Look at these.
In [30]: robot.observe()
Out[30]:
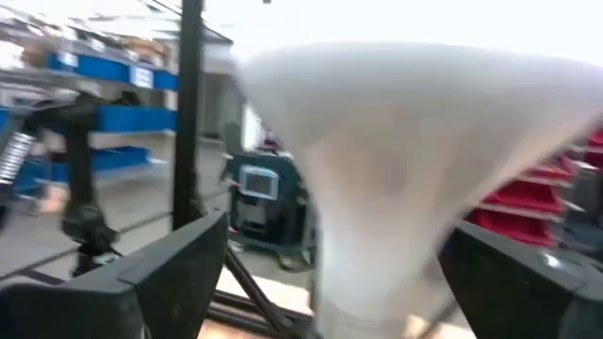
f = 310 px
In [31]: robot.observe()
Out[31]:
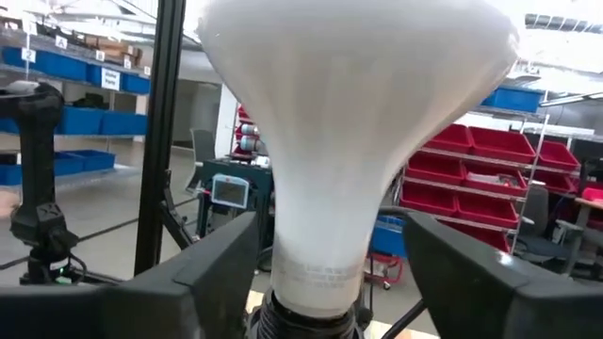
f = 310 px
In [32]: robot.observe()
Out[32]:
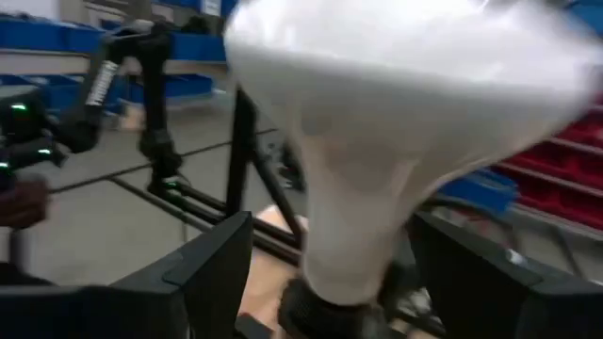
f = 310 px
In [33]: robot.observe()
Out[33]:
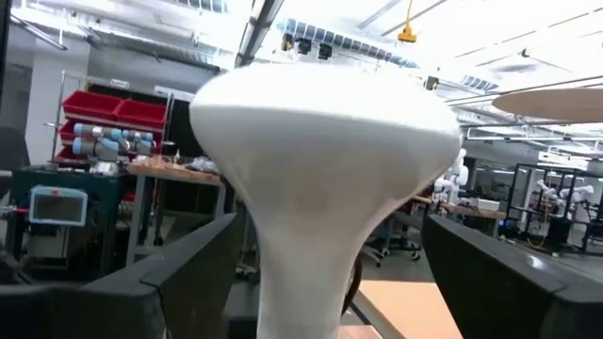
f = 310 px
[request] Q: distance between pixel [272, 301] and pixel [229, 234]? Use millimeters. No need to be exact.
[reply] 40 millimetres.
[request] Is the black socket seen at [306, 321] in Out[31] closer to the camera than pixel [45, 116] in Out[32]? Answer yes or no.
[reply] Yes.
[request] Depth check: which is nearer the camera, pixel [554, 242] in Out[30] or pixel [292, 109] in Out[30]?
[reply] Pixel [292, 109] in Out[30].
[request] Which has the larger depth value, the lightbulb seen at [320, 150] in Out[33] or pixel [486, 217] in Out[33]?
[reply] Pixel [486, 217] in Out[33].
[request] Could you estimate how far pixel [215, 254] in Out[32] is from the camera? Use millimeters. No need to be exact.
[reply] 72 millimetres.
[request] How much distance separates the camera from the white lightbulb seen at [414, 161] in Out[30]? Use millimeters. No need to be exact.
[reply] 72 millimetres.
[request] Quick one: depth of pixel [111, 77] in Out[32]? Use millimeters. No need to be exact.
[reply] 562 millimetres.
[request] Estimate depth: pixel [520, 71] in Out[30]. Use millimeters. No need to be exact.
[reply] 61 millimetres.
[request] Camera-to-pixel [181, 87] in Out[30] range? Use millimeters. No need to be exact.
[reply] 526 millimetres.
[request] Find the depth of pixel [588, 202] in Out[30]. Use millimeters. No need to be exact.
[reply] 2619 millimetres.
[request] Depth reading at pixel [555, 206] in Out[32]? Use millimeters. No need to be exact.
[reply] 2399 millimetres.
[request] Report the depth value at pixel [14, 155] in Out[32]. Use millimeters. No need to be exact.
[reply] 478 millimetres.
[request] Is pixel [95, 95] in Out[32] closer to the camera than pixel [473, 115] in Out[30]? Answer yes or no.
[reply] No.
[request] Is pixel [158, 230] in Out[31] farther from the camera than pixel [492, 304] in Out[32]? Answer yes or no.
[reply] Yes.
